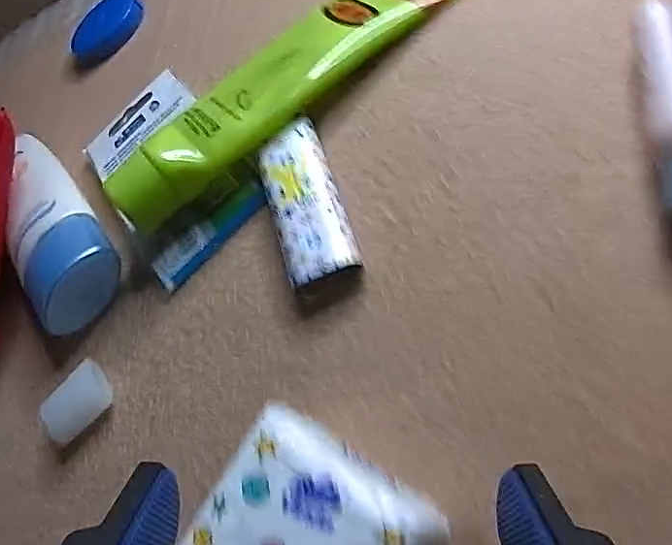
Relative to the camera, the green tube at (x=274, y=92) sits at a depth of 8.4 in.
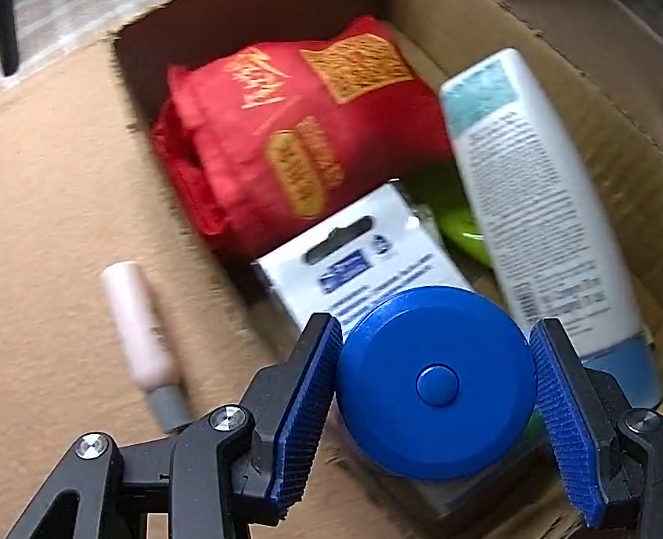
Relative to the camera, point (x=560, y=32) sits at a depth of 10.9 in.
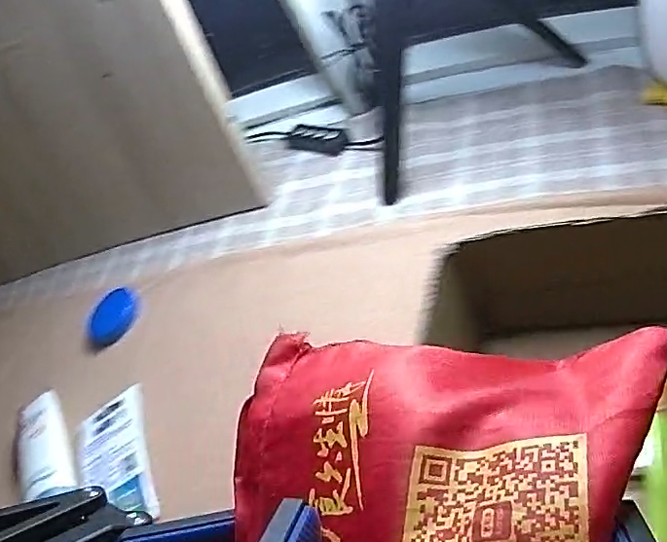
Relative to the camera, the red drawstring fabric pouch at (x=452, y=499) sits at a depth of 4.3 in.
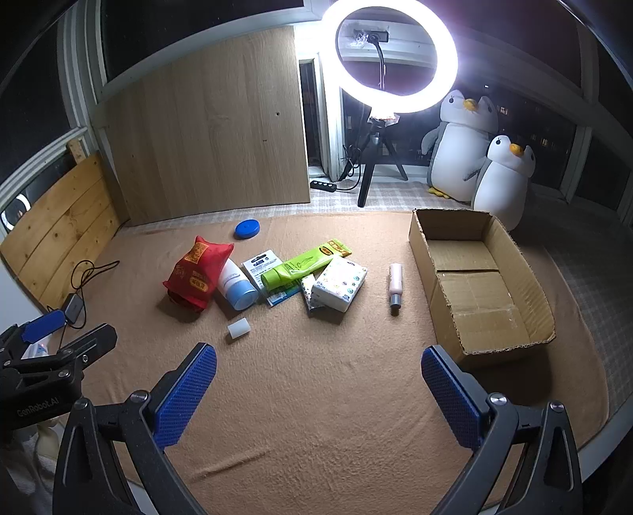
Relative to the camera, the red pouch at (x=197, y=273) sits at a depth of 13.1 in.
